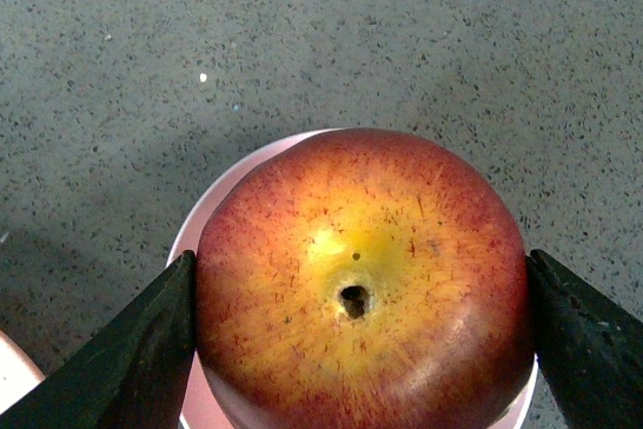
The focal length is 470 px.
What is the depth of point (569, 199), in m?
0.211
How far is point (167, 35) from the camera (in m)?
0.225
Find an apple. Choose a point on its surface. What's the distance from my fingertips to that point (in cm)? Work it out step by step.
Where the fingertips would meet: at (354, 269), depth ≈ 10.2 cm
Apple: at (363, 298), depth ≈ 8.2 cm
Forward = object depth - fingertip depth = 8.2 - 10.2 = -2.0 cm
Right of the fingertips ≈ 0.0 cm
Down from the fingertips ≈ 0.1 cm
Straight-line distance = √(forward² + right² + down²) = √((-2.0)² + 0.0² + 0.1²) = 2.0 cm
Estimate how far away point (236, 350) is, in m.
0.081
